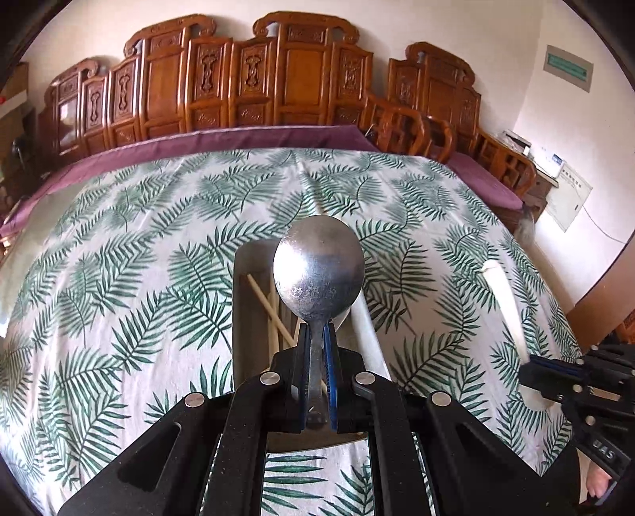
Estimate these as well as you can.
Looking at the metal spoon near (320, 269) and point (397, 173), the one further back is point (397, 173).
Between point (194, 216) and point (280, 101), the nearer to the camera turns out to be point (194, 216).
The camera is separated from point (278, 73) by 0.865 meters.
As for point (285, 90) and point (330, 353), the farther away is point (285, 90).
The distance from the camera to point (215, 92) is 0.853 meters.
